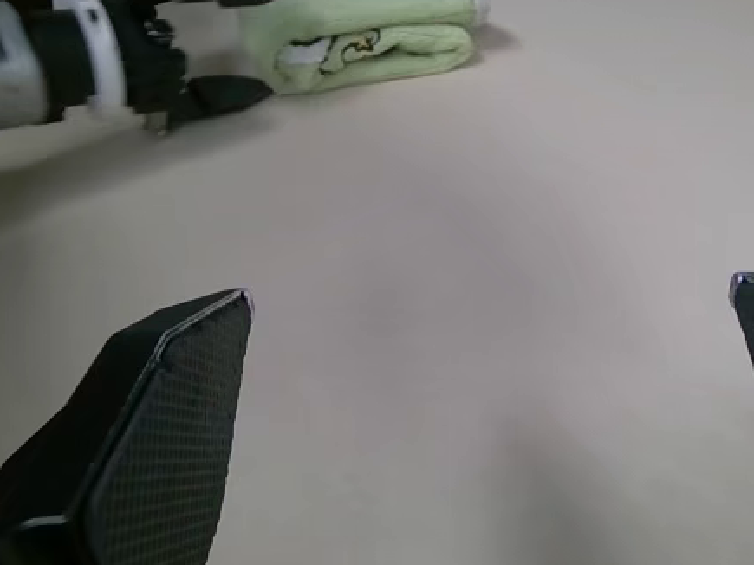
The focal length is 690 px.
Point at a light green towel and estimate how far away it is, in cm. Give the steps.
Pixel: (359, 25)
Endpoints: (242, 30), (479, 25)
Size in pixels = √((479 − 242)² + (30 − 25)²) = 237 px
True size ≈ 15.2 cm
Depth = focal length × true size ÷ size in pixels = 690 × 15.2 ÷ 237 = 44.3 cm
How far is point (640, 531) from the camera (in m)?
0.18
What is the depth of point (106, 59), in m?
0.33
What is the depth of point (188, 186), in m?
0.36
